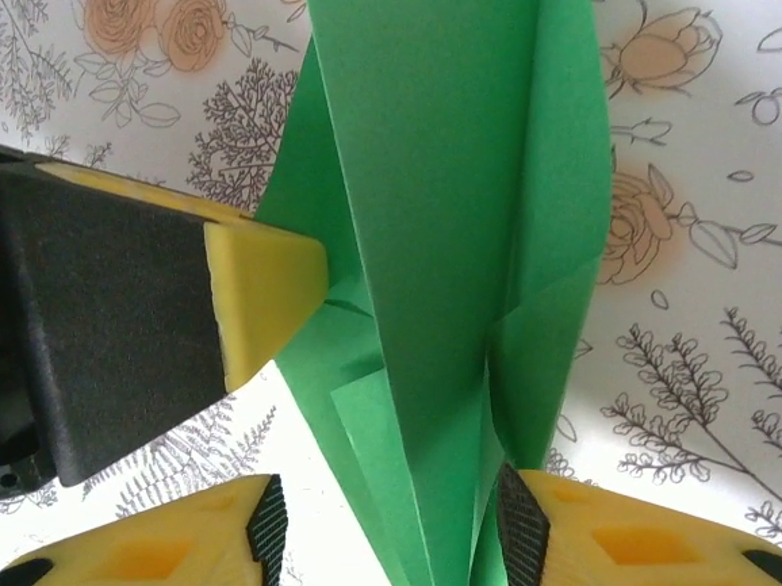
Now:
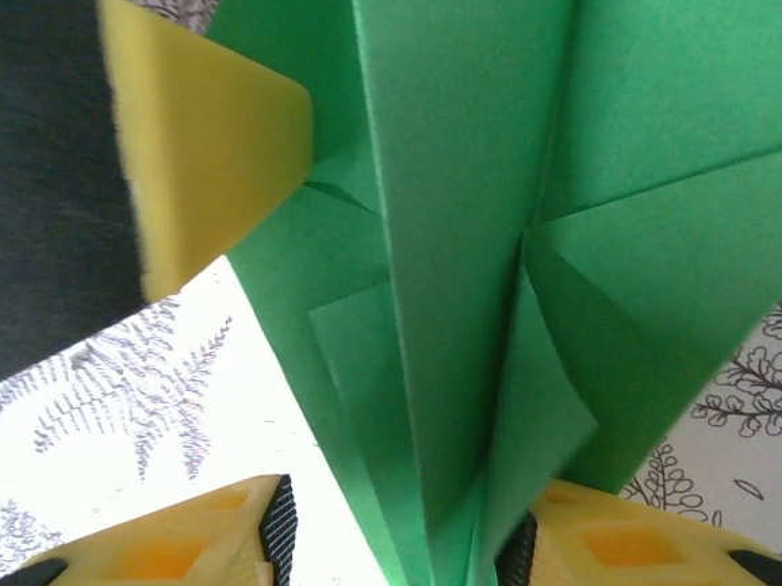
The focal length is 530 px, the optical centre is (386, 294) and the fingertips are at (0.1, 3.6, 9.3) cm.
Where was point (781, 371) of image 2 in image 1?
[674, 433]
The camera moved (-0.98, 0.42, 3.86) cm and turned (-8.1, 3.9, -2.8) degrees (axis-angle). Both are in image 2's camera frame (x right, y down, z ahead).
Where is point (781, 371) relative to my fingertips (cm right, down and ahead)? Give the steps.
Match in image 1: (674, 433)
Lens distortion: small
Corrected for the turn = (674, 433) rotated by (8.1, -3.9, 2.8) degrees = (617, 364)
Parallax in x = 617 − 781 = -164 px
Pixels from centre = 617 − 386 = 231 px
Depth = (focal length × move right − pixels from centre × move ahead) / parallax = (530 × (-0.98) − 231 × 3.86) / (-164) = (-519.4 − 891.66) / (-164) = -1411.06 / (-164) = 8.6 cm
Right of the camera = (x − centre x) × depth / focal length = (781 − 386) × 8.6 / 530 = 6.4 cm
Down from the camera = (y − centre y) × depth / focal length = (371 − 294) × 8.6 / 530 = 1.2 cm
Offset = (right, down, depth) − fingertips = (6.4, 1.2, 8.6) − (0.1, 3.6, 9.3) = (6.3, -2.4, -0.7) cm
Between the fingers? no
